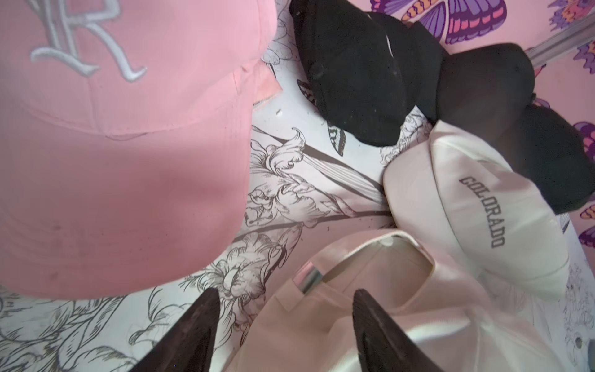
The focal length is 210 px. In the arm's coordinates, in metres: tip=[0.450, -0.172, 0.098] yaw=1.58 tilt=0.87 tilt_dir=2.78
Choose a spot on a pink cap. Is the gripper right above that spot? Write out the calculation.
Pink cap: pixel (129, 80)
Where the gripper would land: (245, 280)
Offset right in the image ≈ -0.079 m
Offset up in the image ≈ 0.091 m
Image right, in the arm's axes = (cos(yaw), sin(yaw)) = (cos(1.58), sin(1.58)) = (-0.009, 1.000)
Image up, in the arm's axes = (-sin(yaw), cos(yaw)) = (-1.000, -0.009)
Move = offset right × image right + offset up × image up = -0.079 × (-0.009, 1.000) + 0.091 × (-1.000, -0.009) = (-0.090, -0.080) m
Goal = tip + move = (0.450, -0.172) + (-0.090, -0.080) = (0.360, -0.252) m
Distance to move = √((-0.090)² + (-0.080)²) = 0.120 m
Lined up (within 0.02 m)? 0.120 ≥ 0.02, so no
